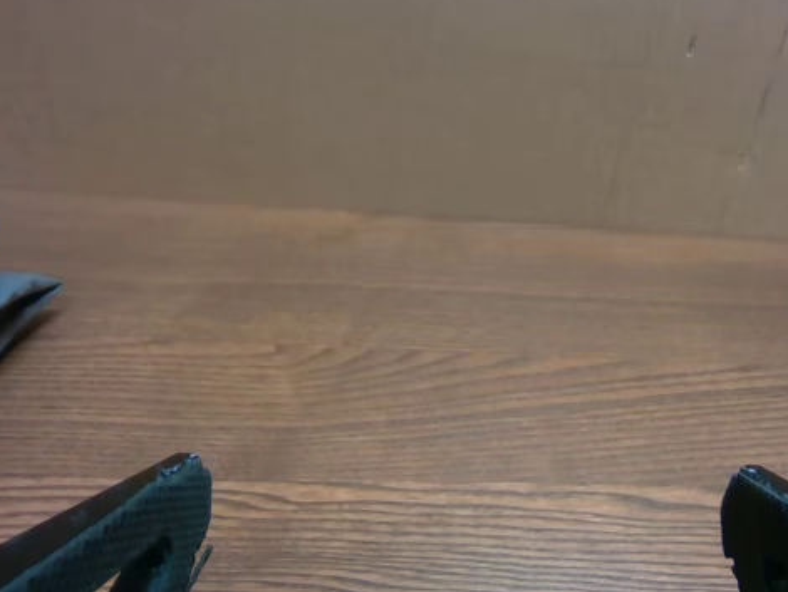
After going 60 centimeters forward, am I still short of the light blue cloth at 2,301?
no
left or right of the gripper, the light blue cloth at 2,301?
left
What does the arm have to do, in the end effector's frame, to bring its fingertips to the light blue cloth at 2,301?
left by 28.6 centimeters, down by 7.7 centimeters, forward by 22.2 centimeters
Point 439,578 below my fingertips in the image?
yes
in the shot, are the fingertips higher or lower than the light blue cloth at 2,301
lower
